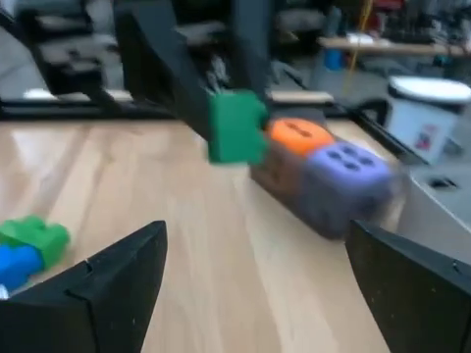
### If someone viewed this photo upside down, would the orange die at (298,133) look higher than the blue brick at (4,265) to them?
No.

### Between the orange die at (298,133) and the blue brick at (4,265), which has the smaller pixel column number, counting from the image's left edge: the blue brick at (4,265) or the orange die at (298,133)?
The blue brick.

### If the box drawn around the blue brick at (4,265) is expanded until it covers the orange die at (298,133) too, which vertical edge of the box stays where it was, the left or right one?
Left.

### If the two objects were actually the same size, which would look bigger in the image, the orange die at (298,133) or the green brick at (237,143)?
The green brick.

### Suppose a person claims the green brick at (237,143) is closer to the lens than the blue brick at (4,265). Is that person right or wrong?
Right.

